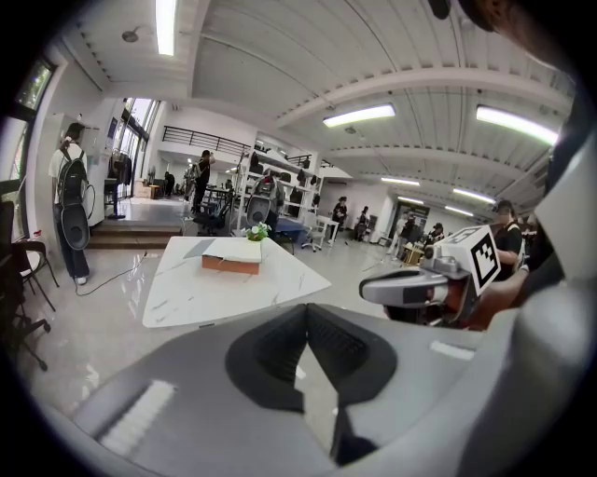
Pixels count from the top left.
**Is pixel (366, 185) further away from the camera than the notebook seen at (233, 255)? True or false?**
True.

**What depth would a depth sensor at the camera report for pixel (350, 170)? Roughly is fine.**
Roughly 4.9 meters.

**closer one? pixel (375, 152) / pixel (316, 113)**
Looks like pixel (316, 113).

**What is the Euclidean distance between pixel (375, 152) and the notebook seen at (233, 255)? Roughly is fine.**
About 3.9 meters.

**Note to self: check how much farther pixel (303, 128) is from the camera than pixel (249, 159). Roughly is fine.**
Roughly 0.6 meters.

